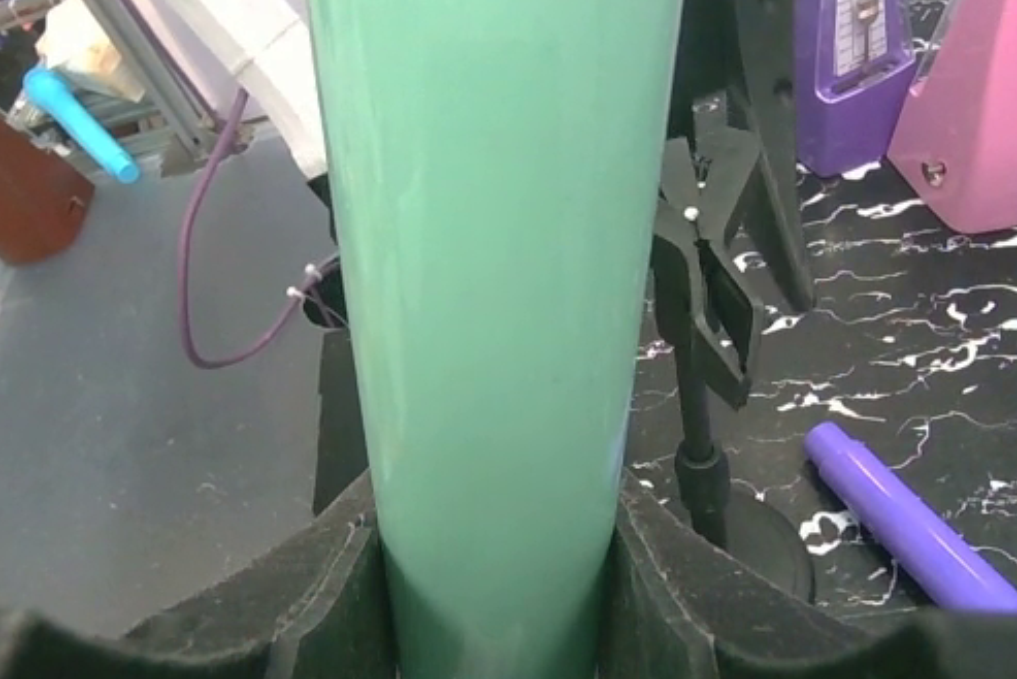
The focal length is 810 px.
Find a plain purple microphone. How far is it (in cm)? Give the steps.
Location: (954, 576)
Edges: (892, 554), (931, 512)
Size in pixels = √((931 − 892)² + (554 − 512)²) = 57 px
True size ≈ 3.1 cm
Depth = focal length × true size ÷ size in pixels = 810 × 3.1 ÷ 57 = 44.1 cm
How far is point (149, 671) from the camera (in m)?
0.043
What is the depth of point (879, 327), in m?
0.548
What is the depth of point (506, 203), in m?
0.070
